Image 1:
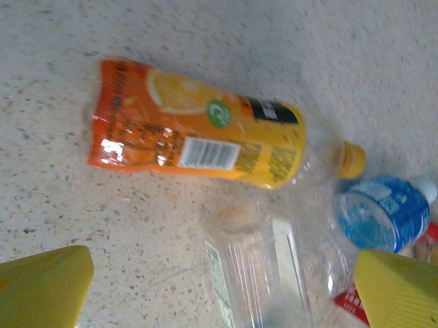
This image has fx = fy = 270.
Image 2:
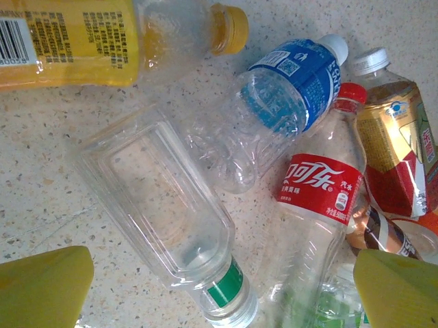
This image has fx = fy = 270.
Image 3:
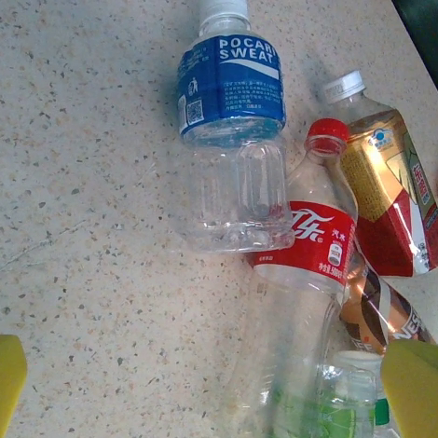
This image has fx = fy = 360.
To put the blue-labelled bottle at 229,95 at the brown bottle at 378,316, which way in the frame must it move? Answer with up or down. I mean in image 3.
down
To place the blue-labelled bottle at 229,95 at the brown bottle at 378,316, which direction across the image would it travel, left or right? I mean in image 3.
right
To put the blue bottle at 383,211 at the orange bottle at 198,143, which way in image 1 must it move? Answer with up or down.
up
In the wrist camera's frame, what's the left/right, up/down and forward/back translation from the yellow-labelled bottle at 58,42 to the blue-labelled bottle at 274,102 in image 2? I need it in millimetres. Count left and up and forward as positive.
(-105, -12, 60)
